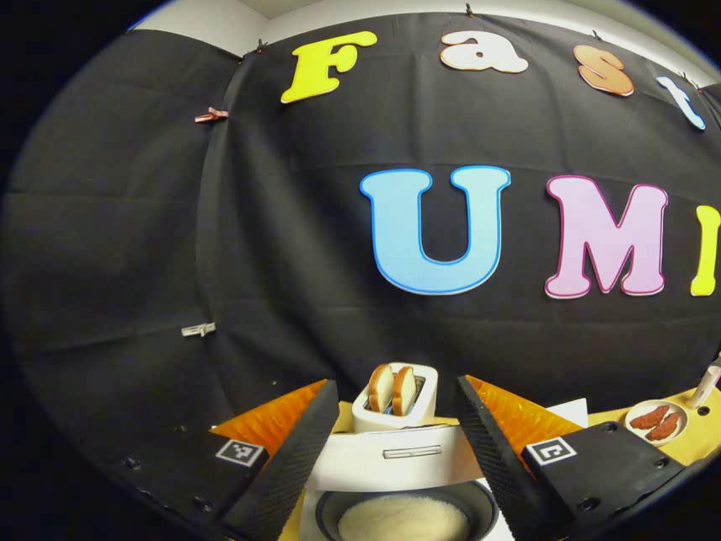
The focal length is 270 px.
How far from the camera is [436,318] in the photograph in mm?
563

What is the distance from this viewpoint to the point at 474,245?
518 millimetres

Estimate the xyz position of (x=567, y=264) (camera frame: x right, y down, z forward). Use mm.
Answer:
(435, -15, 448)

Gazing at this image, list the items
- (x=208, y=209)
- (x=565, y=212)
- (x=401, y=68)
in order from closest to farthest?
1. (x=565, y=212)
2. (x=401, y=68)
3. (x=208, y=209)

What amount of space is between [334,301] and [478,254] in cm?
35.1

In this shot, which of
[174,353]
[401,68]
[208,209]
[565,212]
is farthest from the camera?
[208,209]

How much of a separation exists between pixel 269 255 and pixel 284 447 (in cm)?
64.7

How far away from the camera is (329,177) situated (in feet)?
1.984

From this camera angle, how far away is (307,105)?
0.596 m

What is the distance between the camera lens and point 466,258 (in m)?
0.527

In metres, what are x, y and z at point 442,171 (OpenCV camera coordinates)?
(0.170, -0.241, 0.519)

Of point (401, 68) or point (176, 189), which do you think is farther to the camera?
point (176, 189)

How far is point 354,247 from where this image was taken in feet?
2.004

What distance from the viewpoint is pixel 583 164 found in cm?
39.4

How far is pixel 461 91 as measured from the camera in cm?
46.5

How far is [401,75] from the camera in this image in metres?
0.505

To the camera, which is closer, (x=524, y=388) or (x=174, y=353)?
(x=524, y=388)

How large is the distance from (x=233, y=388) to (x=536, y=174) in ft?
3.464

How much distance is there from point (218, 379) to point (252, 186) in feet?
2.168

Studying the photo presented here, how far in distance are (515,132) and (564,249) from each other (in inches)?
12.29

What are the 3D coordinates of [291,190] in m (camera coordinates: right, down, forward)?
(-0.181, -0.230, 0.644)

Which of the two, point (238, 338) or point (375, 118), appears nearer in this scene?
point (375, 118)

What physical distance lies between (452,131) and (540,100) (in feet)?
0.828
